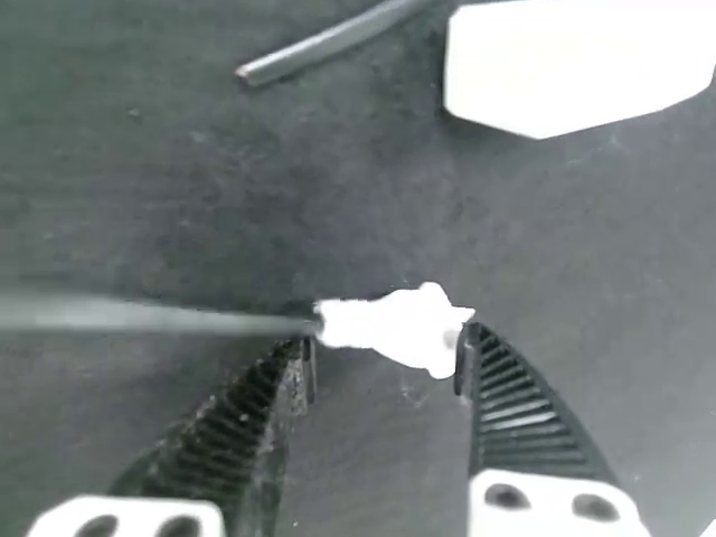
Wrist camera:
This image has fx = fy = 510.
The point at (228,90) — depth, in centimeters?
9.1 centimeters

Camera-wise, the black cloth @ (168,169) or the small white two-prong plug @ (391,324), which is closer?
the black cloth

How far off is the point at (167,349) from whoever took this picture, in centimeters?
11.6 centimeters

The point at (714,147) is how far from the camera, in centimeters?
16.6 centimeters

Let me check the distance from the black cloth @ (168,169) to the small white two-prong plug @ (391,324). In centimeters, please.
6.7 centimeters

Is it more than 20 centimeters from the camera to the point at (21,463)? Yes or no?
no

